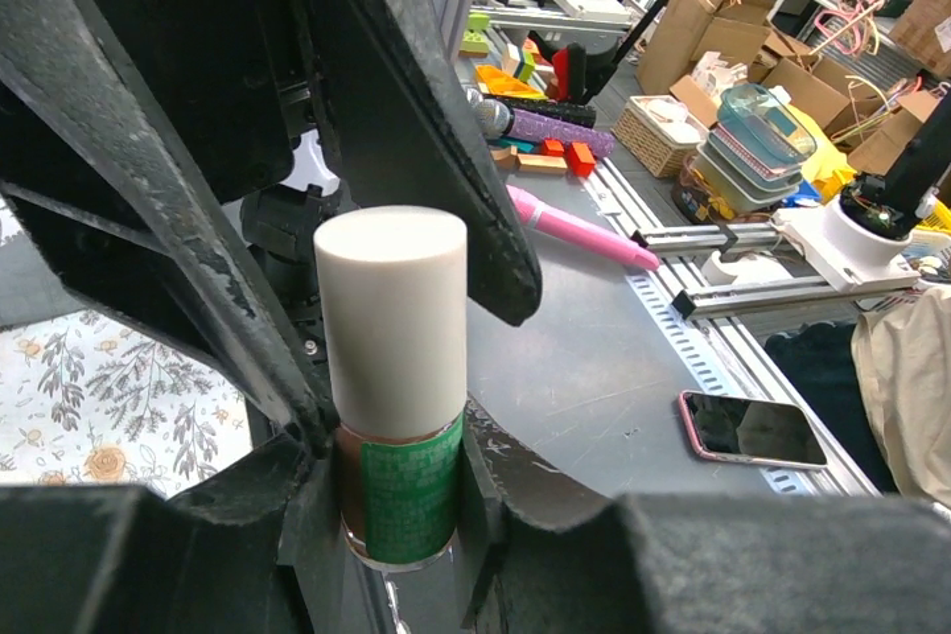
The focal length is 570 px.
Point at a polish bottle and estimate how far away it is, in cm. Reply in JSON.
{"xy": [410, 492], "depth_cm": 7.9}
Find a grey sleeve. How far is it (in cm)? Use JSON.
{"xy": [23, 280], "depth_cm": 50.7}
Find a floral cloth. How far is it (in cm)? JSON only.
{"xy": [128, 383], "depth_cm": 50.3}
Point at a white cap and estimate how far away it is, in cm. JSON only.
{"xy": [391, 315], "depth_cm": 8.5}
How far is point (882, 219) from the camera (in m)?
0.747
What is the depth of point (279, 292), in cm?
55.2
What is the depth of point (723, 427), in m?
0.591
